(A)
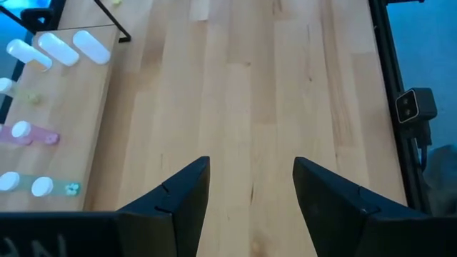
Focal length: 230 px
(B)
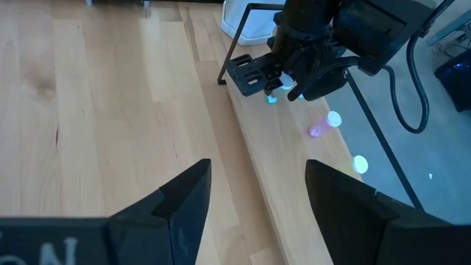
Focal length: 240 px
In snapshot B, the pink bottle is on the right.
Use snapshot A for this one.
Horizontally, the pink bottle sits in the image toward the left.
